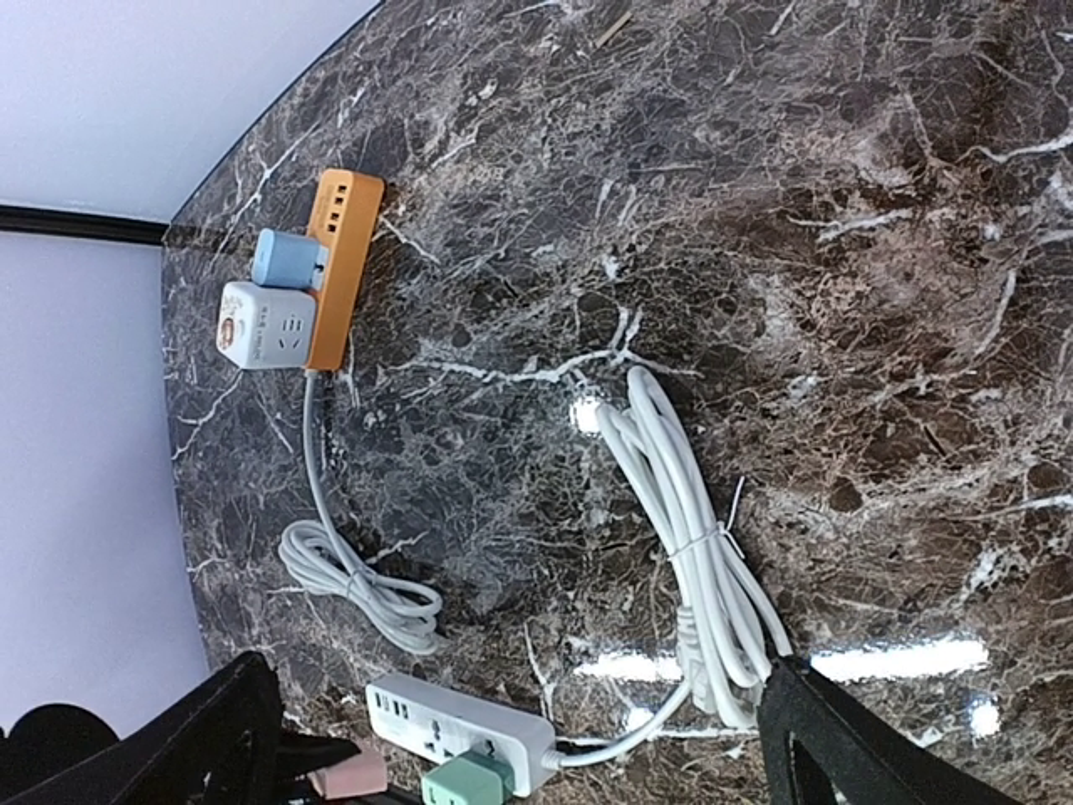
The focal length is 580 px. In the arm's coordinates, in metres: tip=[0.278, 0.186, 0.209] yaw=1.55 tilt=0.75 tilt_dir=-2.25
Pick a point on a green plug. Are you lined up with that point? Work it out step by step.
Green plug: pixel (471, 779)
Going straight down, the gripper lands at: (772, 506)
Offset right in the image ≈ -0.147 m
Offset up in the image ≈ -0.180 m
Image right, in the arm's axes = (cos(yaw), sin(yaw)) = (cos(1.55), sin(1.55)) = (0.021, 1.000)
Image up, in the arm's axes = (-sin(yaw), cos(yaw)) = (-1.000, 0.021)
Move = offset right × image right + offset up × image up = -0.147 × (0.021, 1.000) + (-0.180) × (-1.000, 0.021) = (0.177, -0.151) m
New position = tip + move = (0.278, 0.186) + (0.177, -0.151) = (0.455, 0.035) m
Length of the move = √(0.177² + (-0.151)²) = 0.233 m
Lined up (within 0.02 m)? 0.233 ≥ 0.02, so no
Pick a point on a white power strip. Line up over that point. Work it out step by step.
White power strip: pixel (438, 721)
Going straight down, the gripper lands at: (772, 506)
Offset right in the image ≈ -0.200 m
Offset up in the image ≈ -0.171 m
Image right, in the arm's axes = (cos(yaw), sin(yaw)) = (cos(1.55), sin(1.55)) = (0.021, 1.000)
Image up, in the arm's axes = (-sin(yaw), cos(yaw)) = (-1.000, 0.021)
Move = offset right × image right + offset up × image up = -0.200 × (0.021, 1.000) + (-0.171) × (-1.000, 0.021) = (0.167, -0.204) m
New position = tip + move = (0.278, 0.186) + (0.167, -0.204) = (0.445, -0.018) m
Length of the move = √(0.167² + (-0.204)²) = 0.264 m
Lined up already (within 0.02 m)? 0.264 ≥ 0.02, so no
